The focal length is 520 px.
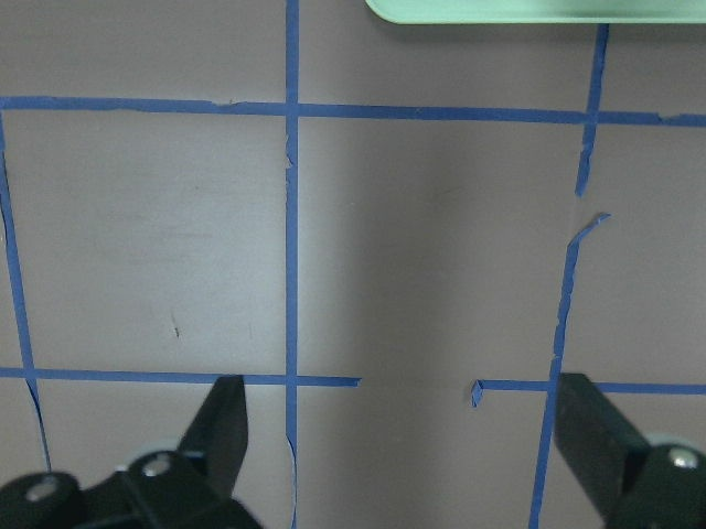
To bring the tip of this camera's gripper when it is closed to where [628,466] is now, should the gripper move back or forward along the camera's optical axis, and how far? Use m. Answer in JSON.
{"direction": "back", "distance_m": 0.052}

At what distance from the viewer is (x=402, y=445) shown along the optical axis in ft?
1.610

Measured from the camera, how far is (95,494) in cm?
10.0

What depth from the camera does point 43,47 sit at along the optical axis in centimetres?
39.7

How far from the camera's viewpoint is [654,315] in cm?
45.5

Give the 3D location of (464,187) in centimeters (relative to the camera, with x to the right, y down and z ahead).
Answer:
(8.5, -6.1, 42.5)

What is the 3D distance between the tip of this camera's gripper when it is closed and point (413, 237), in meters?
0.286

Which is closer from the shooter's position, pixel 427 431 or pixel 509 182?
pixel 509 182

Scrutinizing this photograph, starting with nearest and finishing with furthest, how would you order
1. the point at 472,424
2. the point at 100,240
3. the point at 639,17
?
1. the point at 639,17
2. the point at 100,240
3. the point at 472,424

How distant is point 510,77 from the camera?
402 millimetres

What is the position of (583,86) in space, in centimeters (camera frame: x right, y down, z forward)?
(17.3, -13.7, 40.3)

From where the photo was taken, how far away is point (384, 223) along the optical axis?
0.433 metres

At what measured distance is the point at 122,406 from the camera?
48.0cm

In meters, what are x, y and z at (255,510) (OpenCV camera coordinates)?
(-0.106, 0.247, 0.511)

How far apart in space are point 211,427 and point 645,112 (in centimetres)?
42.0

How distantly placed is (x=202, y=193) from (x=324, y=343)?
16.7cm

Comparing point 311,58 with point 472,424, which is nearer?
point 311,58

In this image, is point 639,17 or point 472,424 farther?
point 472,424

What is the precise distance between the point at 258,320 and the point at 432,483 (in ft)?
0.766

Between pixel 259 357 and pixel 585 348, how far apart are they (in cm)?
29.3

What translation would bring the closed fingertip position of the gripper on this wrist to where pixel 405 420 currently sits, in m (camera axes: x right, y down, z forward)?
(0.029, 0.110, 0.324)

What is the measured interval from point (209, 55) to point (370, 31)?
0.126 meters

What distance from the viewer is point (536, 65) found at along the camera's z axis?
0.399 m

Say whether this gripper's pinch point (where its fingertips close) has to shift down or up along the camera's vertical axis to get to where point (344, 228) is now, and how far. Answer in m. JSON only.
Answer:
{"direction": "up", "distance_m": 0.067}

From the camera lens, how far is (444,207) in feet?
1.410

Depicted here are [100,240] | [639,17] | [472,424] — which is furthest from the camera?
[472,424]

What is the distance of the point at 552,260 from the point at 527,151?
0.096 meters
